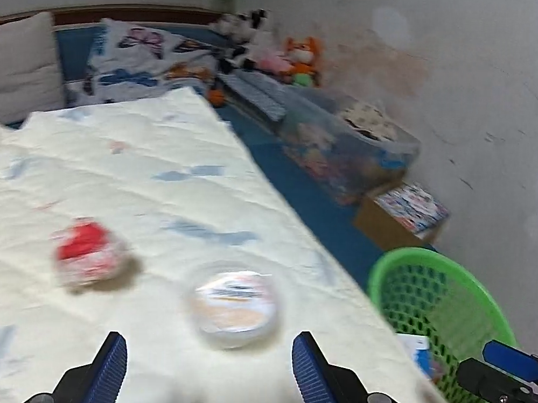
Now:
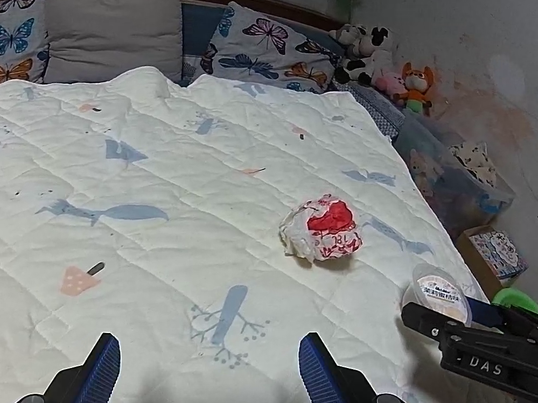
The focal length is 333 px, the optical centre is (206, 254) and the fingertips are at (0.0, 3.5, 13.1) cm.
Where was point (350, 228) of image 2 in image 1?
[99, 248]
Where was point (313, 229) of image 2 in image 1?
[60, 259]
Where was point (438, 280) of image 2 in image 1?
[236, 275]
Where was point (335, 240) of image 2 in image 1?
[82, 264]
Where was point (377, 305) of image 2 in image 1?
[155, 321]
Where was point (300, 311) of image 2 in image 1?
[60, 343]
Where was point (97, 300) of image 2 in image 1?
out of view
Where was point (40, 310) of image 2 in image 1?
out of view
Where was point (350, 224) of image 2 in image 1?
[97, 244]
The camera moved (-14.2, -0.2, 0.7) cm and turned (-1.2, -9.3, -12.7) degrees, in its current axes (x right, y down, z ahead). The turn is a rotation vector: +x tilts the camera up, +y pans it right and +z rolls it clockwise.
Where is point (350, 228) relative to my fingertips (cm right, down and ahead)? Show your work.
Match in image 1: (99, 248)
Lens distortion: too large to triangulate
Estimated depth ≈ 23.0 cm
Right of the camera ≈ 10.7 cm
Down from the camera ≈ -1.9 cm
From the fingertips = (right, down, depth) - fingertips = (10.7, -1.9, 23.0) - (0.0, 3.5, 13.1) = (10.7, -5.4, 9.9) cm
Would the fingertips close on that exact spot? no
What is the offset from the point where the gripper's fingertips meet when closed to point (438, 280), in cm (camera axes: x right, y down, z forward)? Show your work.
Match in image 1: (236, 275)
Lens distortion: too large to triangulate
Estimated depth ≈ 23.2 cm
Right of the camera ≈ 19.7 cm
Down from the camera ≈ 2.2 cm
From the fingertips = (right, down, depth) - fingertips = (19.7, 2.2, 23.2) - (0.0, 3.5, 13.1) = (19.7, -1.3, 10.1) cm
Would the fingertips close on that exact spot? no
